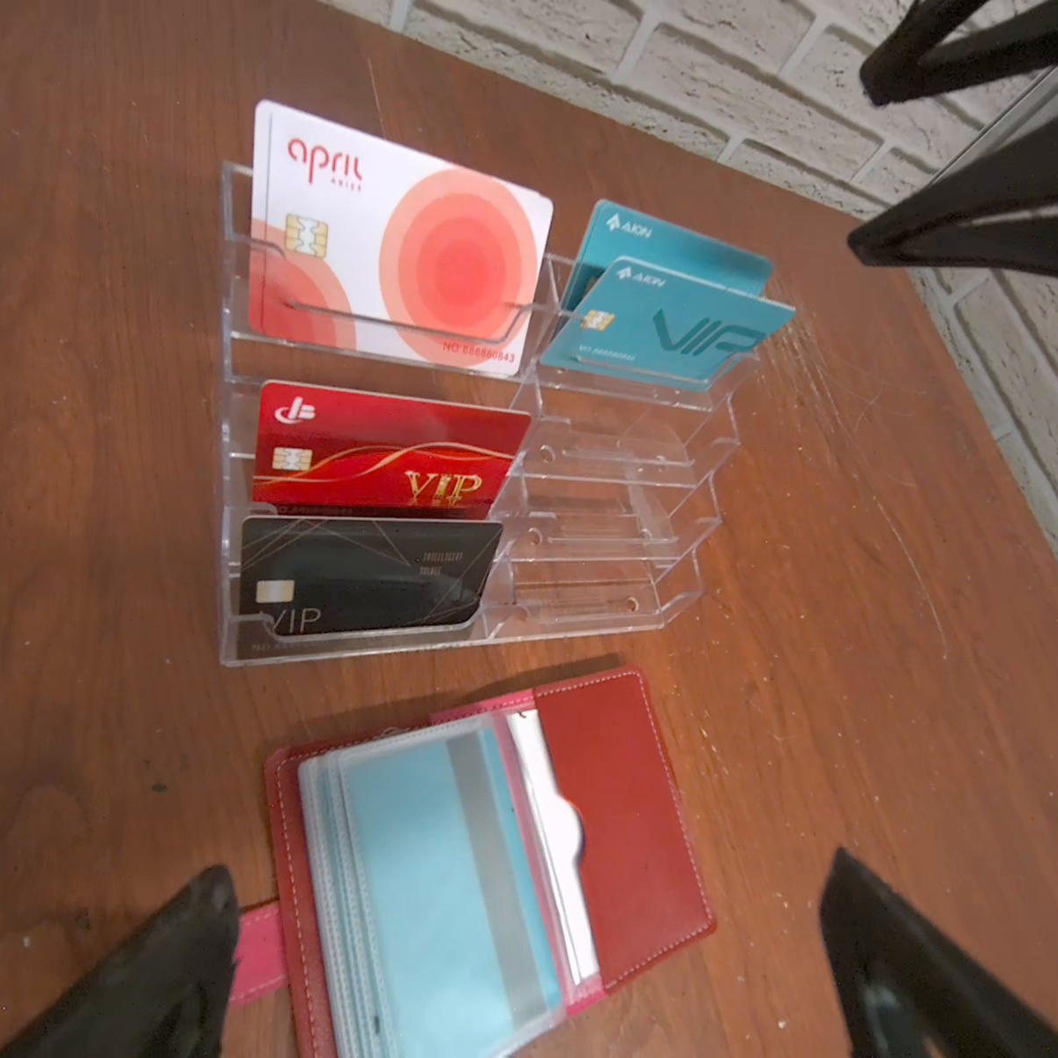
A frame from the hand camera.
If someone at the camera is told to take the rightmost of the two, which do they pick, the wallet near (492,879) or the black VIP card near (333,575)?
the wallet
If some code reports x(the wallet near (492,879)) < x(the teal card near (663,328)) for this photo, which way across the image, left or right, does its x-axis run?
right
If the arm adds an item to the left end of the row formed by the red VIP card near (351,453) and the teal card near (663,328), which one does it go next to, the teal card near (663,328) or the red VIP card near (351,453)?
the red VIP card
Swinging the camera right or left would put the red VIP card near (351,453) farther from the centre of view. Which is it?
right
